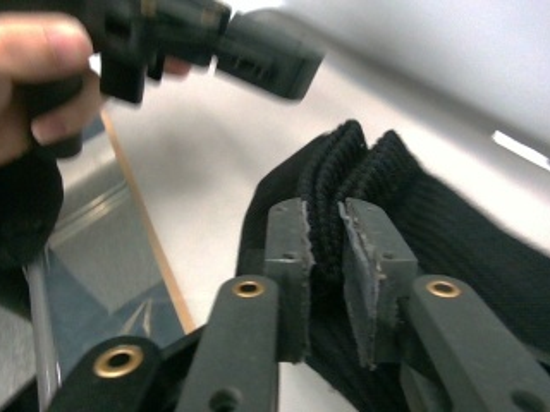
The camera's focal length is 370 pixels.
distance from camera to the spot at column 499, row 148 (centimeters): 16.5
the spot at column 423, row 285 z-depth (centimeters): 6.4
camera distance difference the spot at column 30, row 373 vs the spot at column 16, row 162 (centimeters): 80.4
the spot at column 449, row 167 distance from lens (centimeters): 16.9
